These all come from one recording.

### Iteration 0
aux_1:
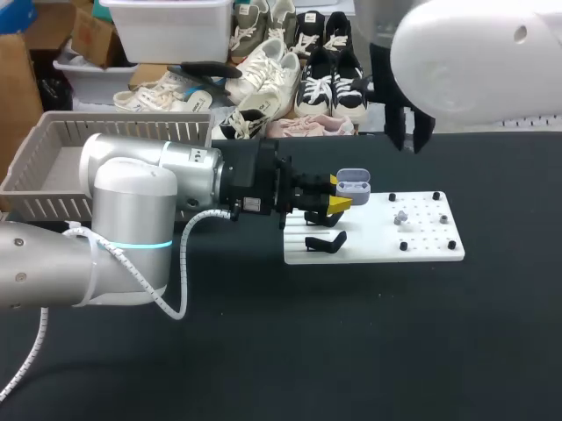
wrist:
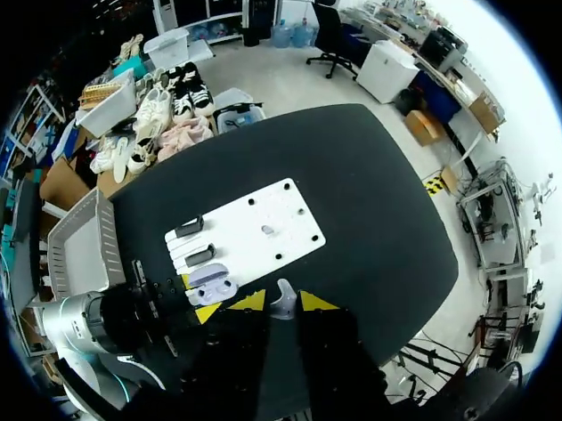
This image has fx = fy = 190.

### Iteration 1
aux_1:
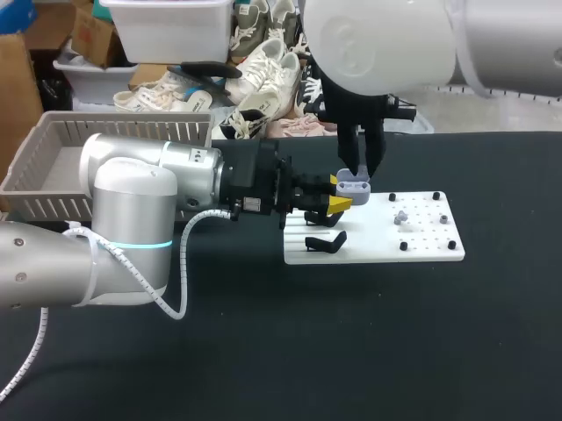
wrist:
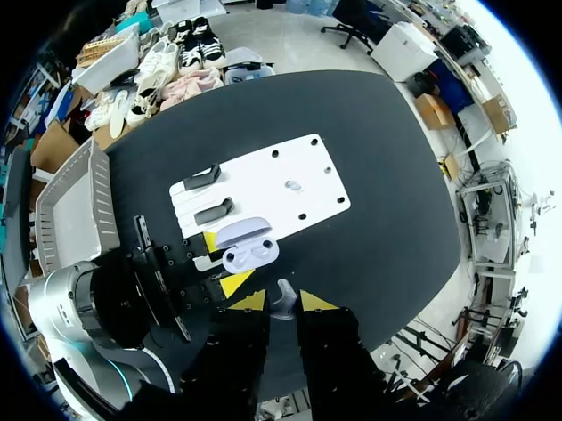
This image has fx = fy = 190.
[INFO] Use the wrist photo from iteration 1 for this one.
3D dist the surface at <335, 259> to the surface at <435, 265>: 0.338 metres
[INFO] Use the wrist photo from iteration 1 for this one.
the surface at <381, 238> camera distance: 0.351 metres
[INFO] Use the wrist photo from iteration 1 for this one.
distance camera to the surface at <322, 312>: 0.081 metres
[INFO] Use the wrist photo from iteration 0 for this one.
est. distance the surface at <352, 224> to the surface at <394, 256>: 0.140 metres
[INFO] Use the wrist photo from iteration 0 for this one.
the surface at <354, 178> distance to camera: 0.427 metres
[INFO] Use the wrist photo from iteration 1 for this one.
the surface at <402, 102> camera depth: 0.424 metres
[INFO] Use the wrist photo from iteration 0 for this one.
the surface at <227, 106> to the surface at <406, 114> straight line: 1.981 metres
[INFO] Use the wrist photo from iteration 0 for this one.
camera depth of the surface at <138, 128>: 0.579 metres
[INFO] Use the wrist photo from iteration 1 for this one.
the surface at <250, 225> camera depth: 0.147 metres
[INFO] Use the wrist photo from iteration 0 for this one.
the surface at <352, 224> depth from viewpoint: 0.391 metres
